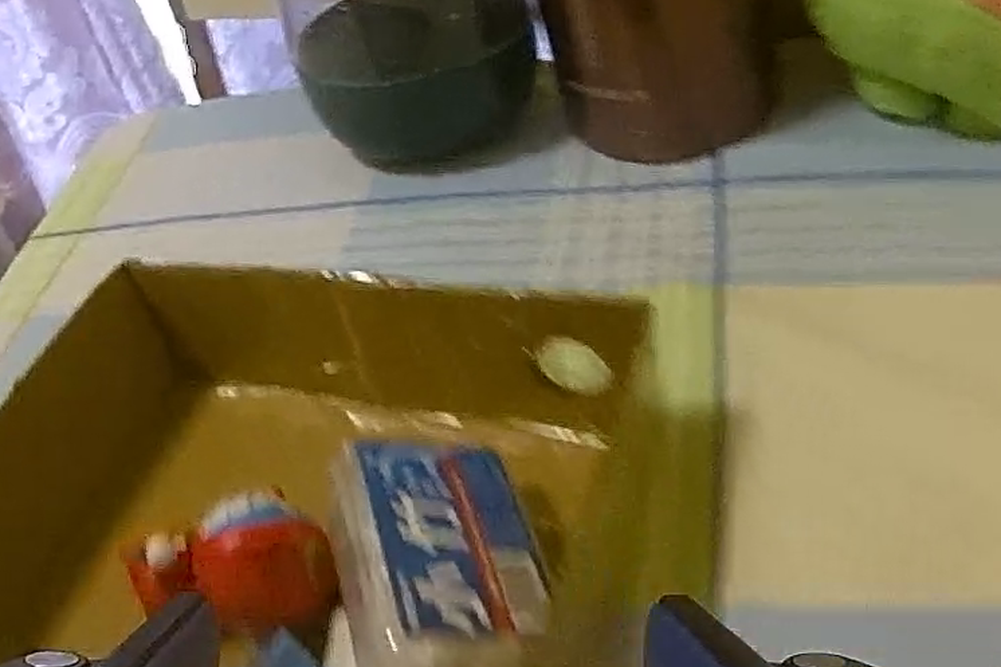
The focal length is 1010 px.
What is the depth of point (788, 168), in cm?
42.8
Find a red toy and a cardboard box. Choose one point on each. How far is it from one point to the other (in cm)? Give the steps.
Red toy: at (259, 561), depth ≈ 29.4 cm
Cardboard box: at (192, 385), depth ≈ 41.5 cm
Difference in the image plane ≈ 7.1 cm
Depth difference = 41.5 − 29.4 = 12.1 cm
Straight-line distance = √(difference in the image plane² + depth difference²) = √(7.1² + 12.1²) = 14.0 cm
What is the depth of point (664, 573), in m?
0.31
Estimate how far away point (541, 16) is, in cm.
45.6
